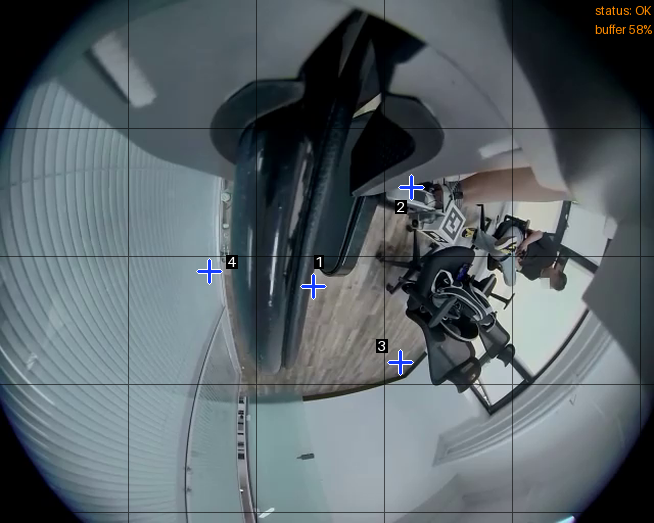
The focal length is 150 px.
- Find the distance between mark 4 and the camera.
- 31.2 inches
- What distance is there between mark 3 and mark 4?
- 121.1 inches
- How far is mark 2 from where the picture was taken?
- 9.4 inches
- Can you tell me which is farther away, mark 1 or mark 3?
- mark 3
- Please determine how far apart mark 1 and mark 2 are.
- 41.4 inches
